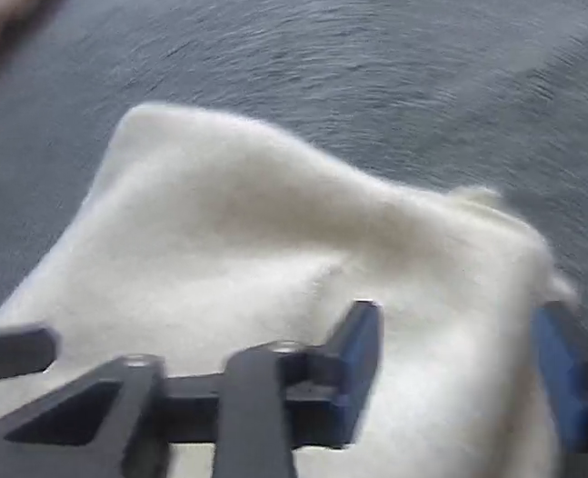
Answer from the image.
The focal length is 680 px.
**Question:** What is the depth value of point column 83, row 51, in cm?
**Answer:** 43.8

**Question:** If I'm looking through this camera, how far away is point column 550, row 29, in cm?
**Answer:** 31.9

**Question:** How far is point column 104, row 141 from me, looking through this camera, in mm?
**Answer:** 371

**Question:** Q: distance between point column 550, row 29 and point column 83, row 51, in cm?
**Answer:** 30.2

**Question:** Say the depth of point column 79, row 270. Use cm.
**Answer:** 23.2

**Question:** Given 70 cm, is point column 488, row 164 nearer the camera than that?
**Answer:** yep

